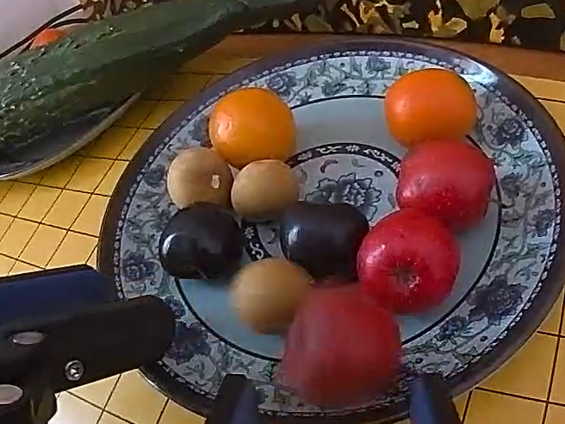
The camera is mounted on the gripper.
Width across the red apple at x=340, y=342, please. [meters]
Looks like 0.031 m.
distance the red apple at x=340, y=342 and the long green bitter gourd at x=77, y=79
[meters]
Just about 0.186 m.
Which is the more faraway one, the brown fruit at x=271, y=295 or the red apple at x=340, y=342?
The brown fruit, by depth.
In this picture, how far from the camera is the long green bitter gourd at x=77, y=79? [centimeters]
Roughly 22.3 cm.
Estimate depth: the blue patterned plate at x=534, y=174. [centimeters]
17.8 cm from the camera.
